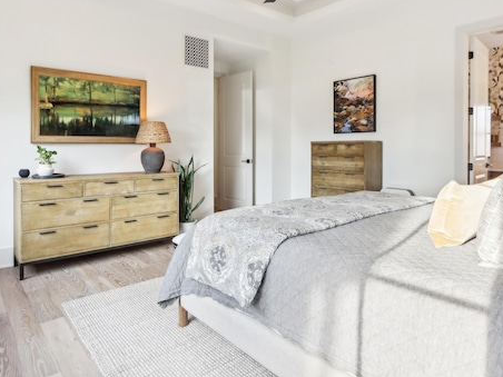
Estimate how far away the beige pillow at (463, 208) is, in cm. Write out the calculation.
Edges: (498, 177), (434, 245)
True span ≈ 39.3 cm
Apparent span = √((498 − 434)² + (245 − 177)²) = 93 px
Focal length ≈ 350 px
Depth = focal length × true span / apparent span = 350 × 39.3 / 93 = 147.9 cm
